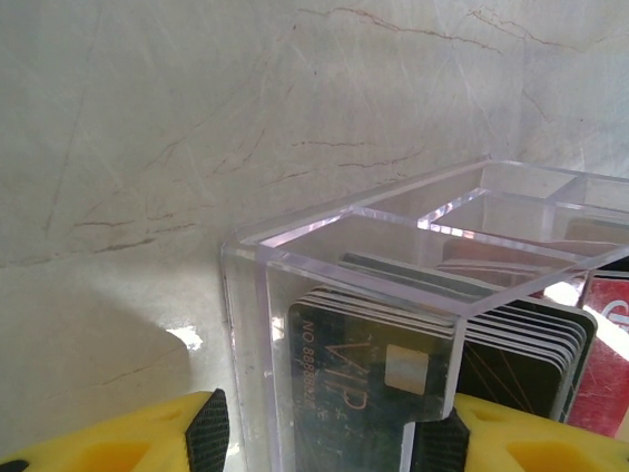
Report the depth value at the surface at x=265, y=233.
Around 9.5 centimeters.
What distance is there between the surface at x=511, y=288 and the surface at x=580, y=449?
Straight line: 3.0 centimeters.
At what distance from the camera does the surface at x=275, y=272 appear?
It's roughly 9.6 centimeters from the lens.
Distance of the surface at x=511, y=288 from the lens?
8.4 centimeters, roughly.
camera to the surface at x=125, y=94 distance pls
Its depth is about 7.0 centimeters.
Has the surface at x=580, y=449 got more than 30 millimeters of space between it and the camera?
Yes.
